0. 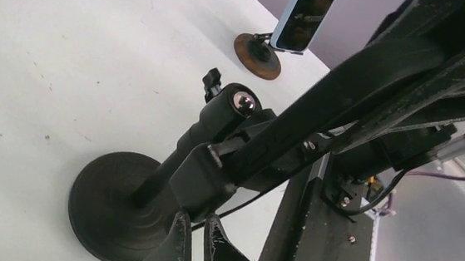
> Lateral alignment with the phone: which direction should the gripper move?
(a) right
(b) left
a
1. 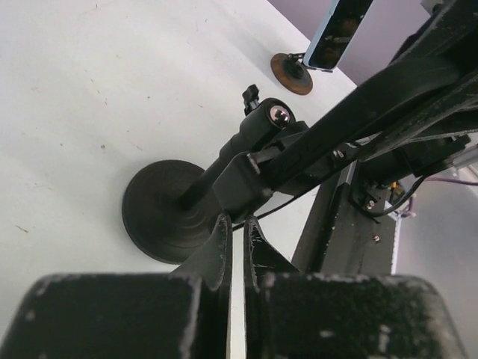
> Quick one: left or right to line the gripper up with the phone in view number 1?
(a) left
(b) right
b
